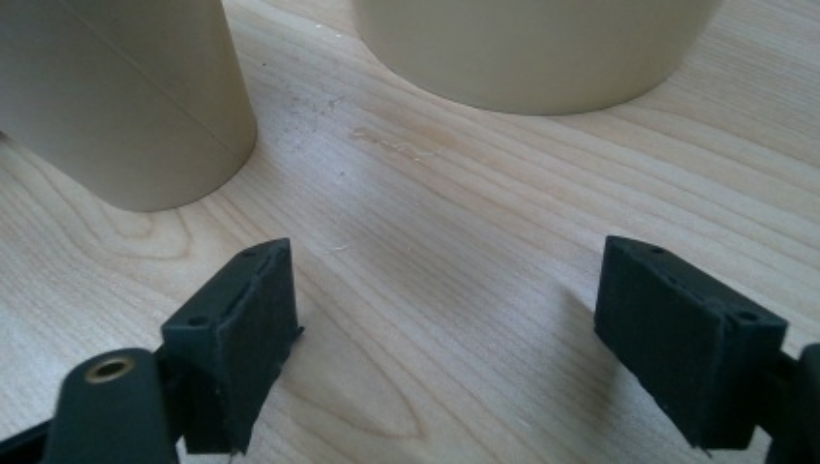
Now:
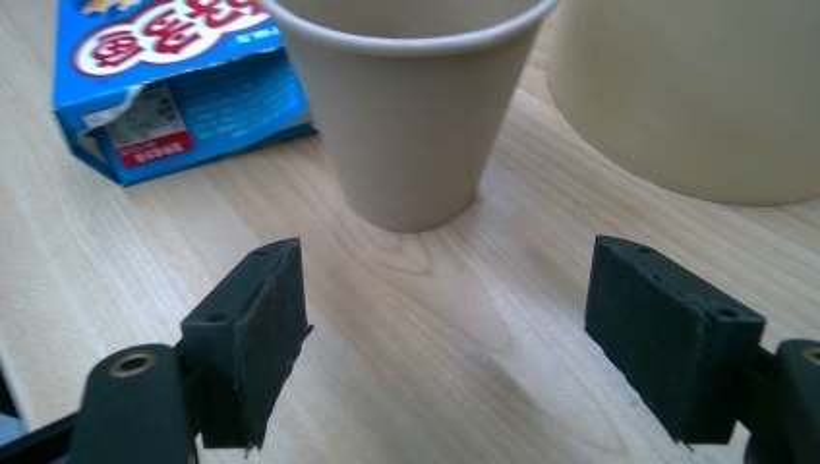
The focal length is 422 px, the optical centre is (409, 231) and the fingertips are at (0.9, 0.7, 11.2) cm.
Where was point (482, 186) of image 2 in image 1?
[262, 139]
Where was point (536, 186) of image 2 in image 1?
[329, 129]
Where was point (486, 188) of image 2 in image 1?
[267, 141]
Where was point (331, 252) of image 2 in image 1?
[58, 250]
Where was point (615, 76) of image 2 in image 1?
out of view
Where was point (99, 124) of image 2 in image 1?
out of view
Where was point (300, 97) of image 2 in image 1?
out of view
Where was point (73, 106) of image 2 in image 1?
out of view
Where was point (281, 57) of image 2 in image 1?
out of view
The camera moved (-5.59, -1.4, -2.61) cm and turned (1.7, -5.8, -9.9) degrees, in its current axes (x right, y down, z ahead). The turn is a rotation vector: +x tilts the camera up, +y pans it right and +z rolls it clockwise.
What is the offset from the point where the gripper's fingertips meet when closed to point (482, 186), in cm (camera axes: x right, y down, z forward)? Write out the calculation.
Same point in image 1: (262, 139)
Lens distortion: small
Without the rotation = (262, 139) rotated by (-1.7, 5.8, 9.9) degrees = (325, 135)
Parallax in x = 325 - 482 = -157 px
Pixels from centre = 325 - 409 = -84 px
Depth = (focal length * move right - pixels from centre * move ahead) / parallax = (422 * (-5.59) - (-84) * (-2.61)) / (-157) = (-2358.98 - 219.24) / (-157) = -2578.22 / (-157) = 16.4 cm
Right of the camera = (x - centre x) * depth / focal length = (482 - 409) * 16.4 / 422 = 2.8 cm
Down from the camera = (y - centre y) * depth / focal length = (186 - 231) * 16.4 / 422 = -1.7 cm
Offset = (right, down, depth) - fingertips = (2.8, -1.7, 16.4) - (0.9, 0.7, 11.2) = (1.9, -2.4, 5.2) cm
Between the fingers? no
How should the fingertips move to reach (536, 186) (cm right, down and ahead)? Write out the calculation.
Same point in image 1: (329, 129)
Lens distortion: small
Without the rotation = (329, 129) rotated by (-1.7, 5.8, 9.9) degrees = (390, 135)
Parallax in x = 390 - 536 = -146 px
Pixels from centre = 390 - 409 = -19 px
Depth = (focal length * move right - pixels from centre * move ahead) / parallax = (422 * (-5.59) - (-19) * (-2.61)) / (-146) = (-2358.98 - 49.59) / (-146) = -2408.57 / (-146) = 16.5 cm
Right of the camera = (x - centre x) * depth / focal length = (536 - 409) * 16.5 / 422 = 5.0 cm
Down from the camera = (y - centre y) * depth / focal length = (186 - 231) * 16.5 / 422 = -1.8 cm
Offset = (right, down, depth) - fingertips = (5.0, -1.8, 16.5) - (0.9, 0.7, 11.2) = (4.1, -2.5, 5.3) cm
Between the fingers? no
